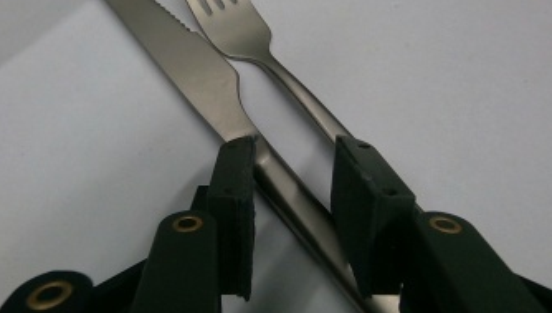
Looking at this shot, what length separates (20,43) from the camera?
0.132m

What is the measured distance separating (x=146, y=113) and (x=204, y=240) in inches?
2.93

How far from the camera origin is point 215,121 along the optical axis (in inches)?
4.74

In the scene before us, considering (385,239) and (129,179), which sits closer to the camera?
(385,239)

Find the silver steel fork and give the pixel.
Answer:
(242, 28)

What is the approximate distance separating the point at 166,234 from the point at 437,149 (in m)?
0.097

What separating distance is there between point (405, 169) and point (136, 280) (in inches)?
3.54

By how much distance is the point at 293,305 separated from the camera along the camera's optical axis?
10.1 cm

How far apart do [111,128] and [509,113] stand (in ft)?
0.465

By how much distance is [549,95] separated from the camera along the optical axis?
0.448 feet

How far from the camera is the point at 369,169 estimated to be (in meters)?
0.081

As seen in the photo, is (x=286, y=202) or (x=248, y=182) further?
(x=286, y=202)

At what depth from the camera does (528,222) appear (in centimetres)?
11.5

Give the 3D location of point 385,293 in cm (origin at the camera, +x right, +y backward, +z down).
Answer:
(2.3, -7.7, 2.9)

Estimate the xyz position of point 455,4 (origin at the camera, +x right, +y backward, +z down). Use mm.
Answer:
(77, -153, -65)

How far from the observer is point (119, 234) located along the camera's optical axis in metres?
0.106

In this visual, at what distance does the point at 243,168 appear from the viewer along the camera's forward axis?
82 mm
